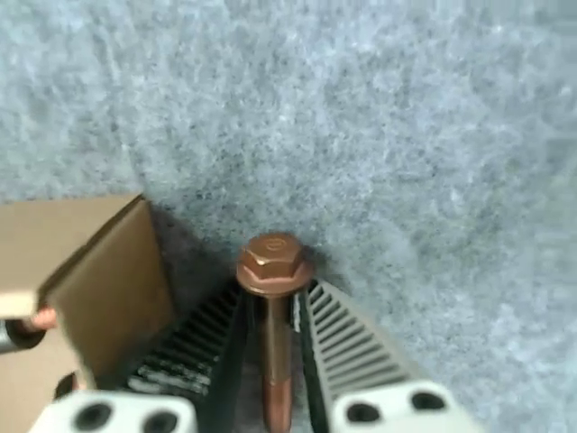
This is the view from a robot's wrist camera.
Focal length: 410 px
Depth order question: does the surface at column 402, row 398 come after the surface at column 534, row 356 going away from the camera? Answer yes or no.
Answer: no
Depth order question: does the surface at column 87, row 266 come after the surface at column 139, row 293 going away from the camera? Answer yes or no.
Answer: no
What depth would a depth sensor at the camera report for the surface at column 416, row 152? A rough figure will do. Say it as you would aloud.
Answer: eleven centimetres
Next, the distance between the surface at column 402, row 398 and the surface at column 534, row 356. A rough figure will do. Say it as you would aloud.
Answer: nine centimetres
